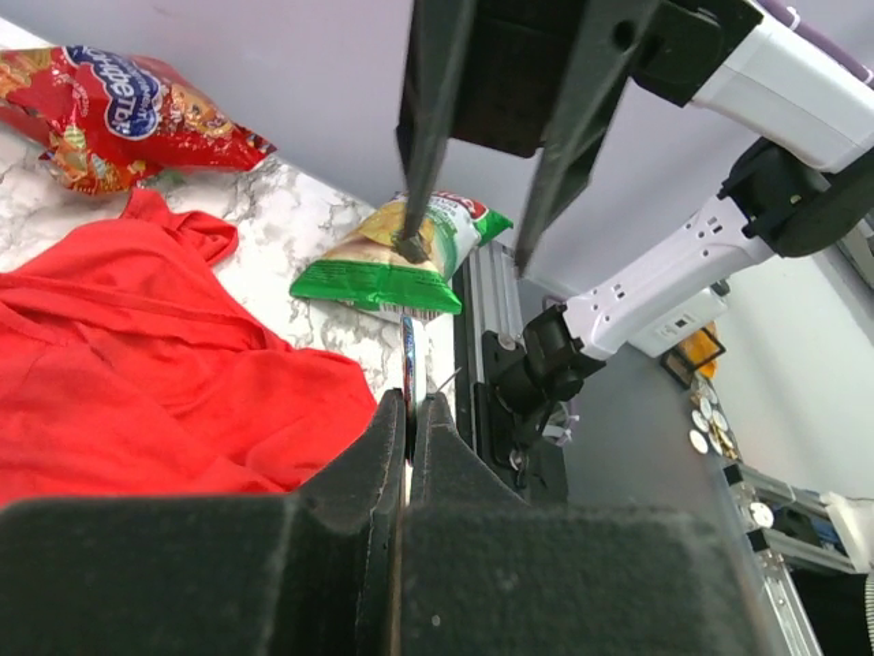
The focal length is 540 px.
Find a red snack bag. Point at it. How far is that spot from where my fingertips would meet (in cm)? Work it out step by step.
Where the fingertips would meet: pixel (417, 402), depth ≈ 14.9 cm
Red snack bag: pixel (124, 115), depth ≈ 48.6 cm
Forward = object depth - fingertip depth = 48.6 - 14.9 = 33.7 cm
Right of the fingertips ≈ -28.4 cm
Down from the fingertips ≈ -22.0 cm
Total distance = sqrt(forward^2 + right^2 + down^2) = sqrt(33.7^2 + (-28.4)^2 + (-22.0)^2) = 49.3 cm
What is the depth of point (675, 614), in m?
0.030
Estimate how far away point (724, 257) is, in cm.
46.5
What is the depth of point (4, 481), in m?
0.324
